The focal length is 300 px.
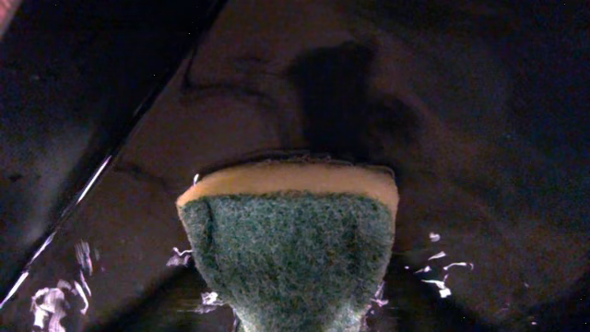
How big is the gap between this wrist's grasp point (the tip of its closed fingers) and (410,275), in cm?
4.0

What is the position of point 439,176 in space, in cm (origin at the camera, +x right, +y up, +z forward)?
(4.4, -0.3, 9.2)

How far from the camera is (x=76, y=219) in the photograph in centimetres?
10.0

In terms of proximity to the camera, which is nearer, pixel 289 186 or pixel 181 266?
pixel 289 186

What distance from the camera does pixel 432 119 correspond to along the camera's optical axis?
8.8cm

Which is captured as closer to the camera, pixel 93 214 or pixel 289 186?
pixel 289 186

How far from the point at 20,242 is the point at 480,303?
0.152 m

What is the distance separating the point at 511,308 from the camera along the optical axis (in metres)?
0.101

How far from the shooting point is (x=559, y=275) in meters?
0.097

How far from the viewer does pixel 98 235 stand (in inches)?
3.97

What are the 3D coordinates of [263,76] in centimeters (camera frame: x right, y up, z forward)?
(-0.9, 2.5, 8.4)

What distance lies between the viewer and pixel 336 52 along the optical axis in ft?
0.279

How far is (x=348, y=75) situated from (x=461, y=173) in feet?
0.150

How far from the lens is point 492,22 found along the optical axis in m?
0.081

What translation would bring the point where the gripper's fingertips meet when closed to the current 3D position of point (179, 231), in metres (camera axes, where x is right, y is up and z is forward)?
(-0.037, 0.013, 0.001)

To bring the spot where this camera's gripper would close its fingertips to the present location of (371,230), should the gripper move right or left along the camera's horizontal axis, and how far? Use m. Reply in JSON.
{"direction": "right", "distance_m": 0.021}

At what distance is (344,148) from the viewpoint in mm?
87

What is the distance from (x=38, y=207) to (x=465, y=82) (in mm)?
131

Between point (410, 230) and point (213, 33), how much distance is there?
0.085 metres

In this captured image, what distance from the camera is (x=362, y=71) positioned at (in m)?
0.086

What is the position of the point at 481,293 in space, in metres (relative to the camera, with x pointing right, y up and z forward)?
(0.063, -0.043, 0.100)

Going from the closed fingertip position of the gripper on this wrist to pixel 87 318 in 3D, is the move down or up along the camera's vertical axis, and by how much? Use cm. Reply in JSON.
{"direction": "down", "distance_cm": 2.2}

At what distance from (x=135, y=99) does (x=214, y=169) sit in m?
0.029

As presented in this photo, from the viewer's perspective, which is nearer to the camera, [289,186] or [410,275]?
[289,186]
